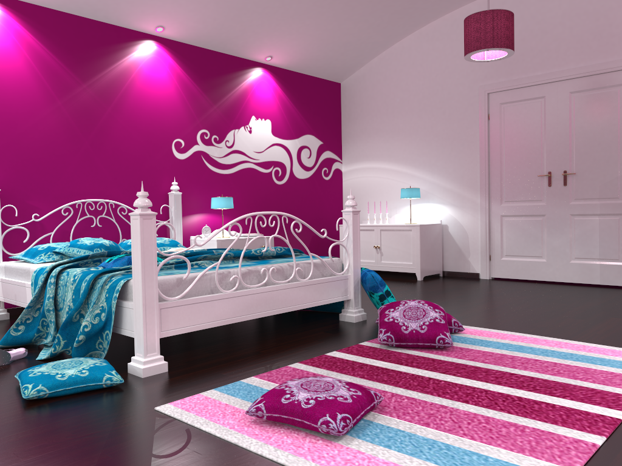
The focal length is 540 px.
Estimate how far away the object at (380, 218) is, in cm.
654.4
